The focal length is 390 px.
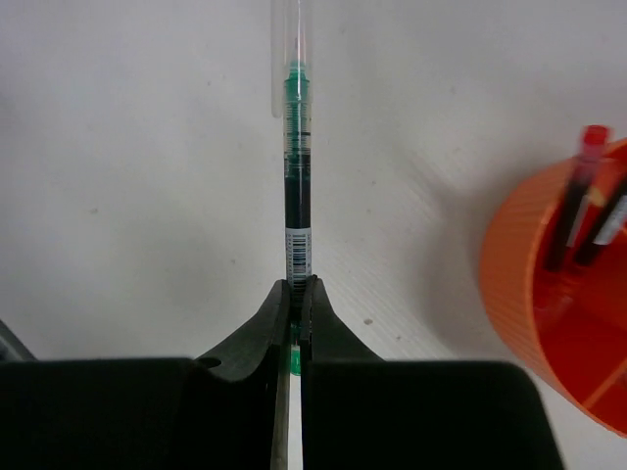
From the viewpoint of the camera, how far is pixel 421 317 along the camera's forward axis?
272 millimetres

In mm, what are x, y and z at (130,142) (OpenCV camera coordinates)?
(-136, -70, 284)

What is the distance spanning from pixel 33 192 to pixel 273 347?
0.298m

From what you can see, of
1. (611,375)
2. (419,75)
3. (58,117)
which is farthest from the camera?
(58,117)

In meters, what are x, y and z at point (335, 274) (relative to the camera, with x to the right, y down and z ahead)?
(0.014, 0.026, 0.276)

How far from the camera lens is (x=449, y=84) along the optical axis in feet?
0.873

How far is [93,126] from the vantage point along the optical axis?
11.26 inches

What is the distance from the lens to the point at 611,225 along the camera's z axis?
164mm

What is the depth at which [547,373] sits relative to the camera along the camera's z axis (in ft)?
0.583

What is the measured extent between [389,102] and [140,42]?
0.187m

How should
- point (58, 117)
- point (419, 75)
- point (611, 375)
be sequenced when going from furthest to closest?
point (58, 117), point (419, 75), point (611, 375)

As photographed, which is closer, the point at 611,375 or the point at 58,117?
the point at 611,375

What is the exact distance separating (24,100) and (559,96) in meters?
0.388

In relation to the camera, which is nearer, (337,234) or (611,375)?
(611,375)

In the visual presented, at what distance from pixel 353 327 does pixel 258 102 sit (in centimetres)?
17.5

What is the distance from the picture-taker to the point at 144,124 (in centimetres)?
28.3

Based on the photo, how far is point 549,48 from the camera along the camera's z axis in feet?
0.855

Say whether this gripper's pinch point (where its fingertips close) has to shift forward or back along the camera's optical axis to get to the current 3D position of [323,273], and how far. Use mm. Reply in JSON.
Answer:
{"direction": "forward", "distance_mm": 127}

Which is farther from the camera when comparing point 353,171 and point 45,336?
point 45,336

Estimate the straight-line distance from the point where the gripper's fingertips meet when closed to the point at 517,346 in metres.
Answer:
0.131

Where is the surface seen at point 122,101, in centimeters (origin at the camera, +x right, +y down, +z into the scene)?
(-14.2, -10.1, 28.4)

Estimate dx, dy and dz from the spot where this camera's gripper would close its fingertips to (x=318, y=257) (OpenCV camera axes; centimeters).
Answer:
(0.8, -0.5, 12.7)

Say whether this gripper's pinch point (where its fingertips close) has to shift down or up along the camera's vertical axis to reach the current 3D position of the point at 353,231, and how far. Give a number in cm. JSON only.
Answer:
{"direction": "up", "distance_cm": 2.4}

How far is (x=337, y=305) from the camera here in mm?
276

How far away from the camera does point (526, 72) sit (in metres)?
0.262

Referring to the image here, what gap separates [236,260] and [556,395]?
244 millimetres

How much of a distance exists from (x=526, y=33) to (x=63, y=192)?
1.155 feet
